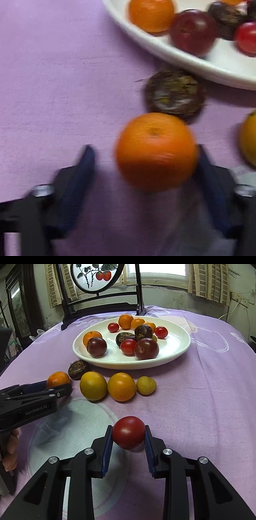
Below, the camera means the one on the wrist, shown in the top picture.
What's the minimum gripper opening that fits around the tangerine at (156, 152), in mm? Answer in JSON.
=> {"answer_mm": 40}
